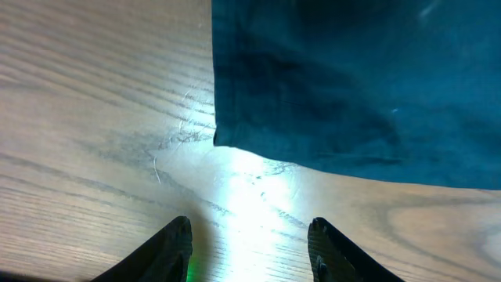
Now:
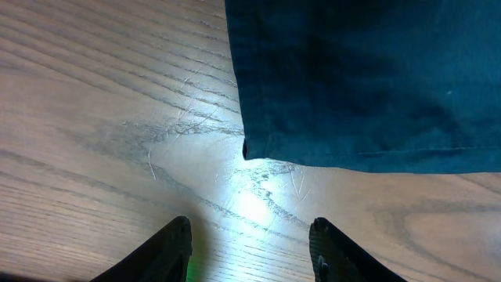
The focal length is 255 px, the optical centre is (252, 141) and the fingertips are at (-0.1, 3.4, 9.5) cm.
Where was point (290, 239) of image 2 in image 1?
[283, 235]
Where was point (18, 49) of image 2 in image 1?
[40, 71]
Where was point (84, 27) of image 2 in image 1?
[97, 51]
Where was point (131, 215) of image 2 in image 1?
[139, 216]
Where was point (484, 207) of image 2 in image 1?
[458, 200]
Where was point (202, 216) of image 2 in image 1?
[203, 216]
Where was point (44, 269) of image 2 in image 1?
[58, 270]
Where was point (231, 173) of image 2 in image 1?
[228, 176]
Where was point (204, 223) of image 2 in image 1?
[205, 222]
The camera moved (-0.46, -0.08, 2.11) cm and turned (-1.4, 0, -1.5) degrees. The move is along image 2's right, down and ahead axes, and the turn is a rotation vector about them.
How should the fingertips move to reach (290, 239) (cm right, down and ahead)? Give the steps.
Same point in image 1: (283, 235)
Lens distortion: small, but there's too little parallax to triangulate reliably
Depth by eye: about 20.4 cm
Right of the camera = (x - centre x) * depth / focal length = (290 - 252) * 20.4 / 255 = 3.0 cm
Down from the camera = (y - centre y) * depth / focal length = (239 - 141) * 20.4 / 255 = 7.8 cm
Offset = (right, down, depth) - fingertips = (3.0, 7.8, 20.4) - (-0.1, 3.4, 9.5) = (3.1, 4.4, 10.9) cm
Is that point where the fingertips would close? no
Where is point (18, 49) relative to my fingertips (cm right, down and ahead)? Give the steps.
Same point in image 1: (40, 71)
Lens distortion: small
Without the rotation = (40, 71) rotated by (1.4, 0, 1.5) degrees = (40, 59)
Parallax in x = 40 - 18 = 22 px
Pixels from centre = 40 - 252 = -212 px
Depth = (focal length * move right - pixels from centre * move ahead) / parallax = (255 * (-0.46) - (-212) * 2.11) / 22 = (-117.3 - (-447.32)) / 22 = 330.02 / 22 = 15.0 cm
Right of the camera = (x - centre x) * depth / focal length = (18 - 252) * 15.0 / 255 = -13.8 cm
Down from the camera = (y - centre y) * depth / focal length = (49 - 141) * 15.0 / 255 = -5.4 cm
Offset = (right, down, depth) - fingertips = (-13.8, -5.4, 15.0) - (-0.1, 3.4, 9.5) = (-13.7, -8.8, 5.5) cm
Is that point where the fingertips would close? no
